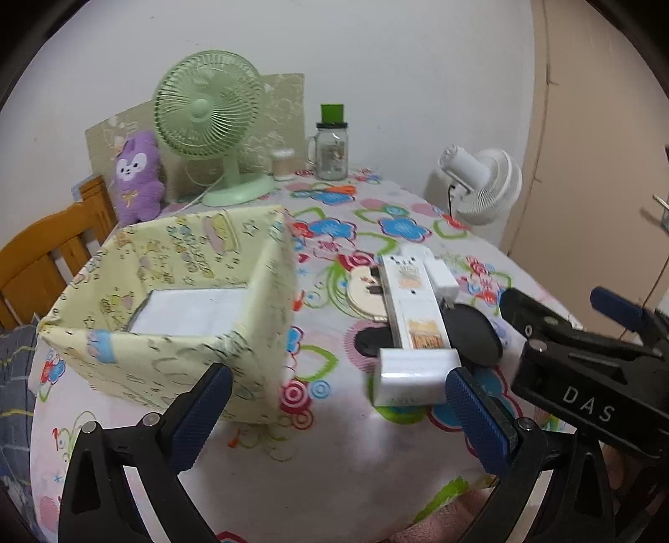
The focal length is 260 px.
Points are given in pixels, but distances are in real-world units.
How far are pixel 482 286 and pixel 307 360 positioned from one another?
8.75 inches

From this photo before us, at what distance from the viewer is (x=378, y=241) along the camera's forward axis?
34.8 cm

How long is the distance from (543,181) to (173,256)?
133.8 centimetres

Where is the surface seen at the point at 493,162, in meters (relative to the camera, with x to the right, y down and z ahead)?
(0.498, -0.412, 0.628)

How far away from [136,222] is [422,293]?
23.87 inches

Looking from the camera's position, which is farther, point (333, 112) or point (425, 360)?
point (333, 112)

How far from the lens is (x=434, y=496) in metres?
0.12

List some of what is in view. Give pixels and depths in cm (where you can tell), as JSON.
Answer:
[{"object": "green desk fan", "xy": [213, 121], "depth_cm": 32.3}, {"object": "white charger plug", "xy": [411, 376], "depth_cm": 15.1}, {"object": "wooden chair", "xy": [46, 259]}, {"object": "yellow patterned fabric box", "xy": [187, 300], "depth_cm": 24.6}, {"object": "purple plush", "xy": [136, 175], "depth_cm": 38.9}]

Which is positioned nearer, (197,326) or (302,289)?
(197,326)

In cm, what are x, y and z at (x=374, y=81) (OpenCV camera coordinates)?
(10.7, -59.1, 53.7)

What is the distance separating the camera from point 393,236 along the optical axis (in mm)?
361

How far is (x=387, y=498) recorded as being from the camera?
123 millimetres

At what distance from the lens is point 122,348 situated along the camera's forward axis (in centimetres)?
10.0

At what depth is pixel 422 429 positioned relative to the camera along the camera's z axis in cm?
16.0

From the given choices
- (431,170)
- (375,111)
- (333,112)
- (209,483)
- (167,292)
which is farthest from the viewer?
(431,170)

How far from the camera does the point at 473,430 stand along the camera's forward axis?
0.246ft

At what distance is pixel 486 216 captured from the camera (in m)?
0.67

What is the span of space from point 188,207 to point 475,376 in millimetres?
597
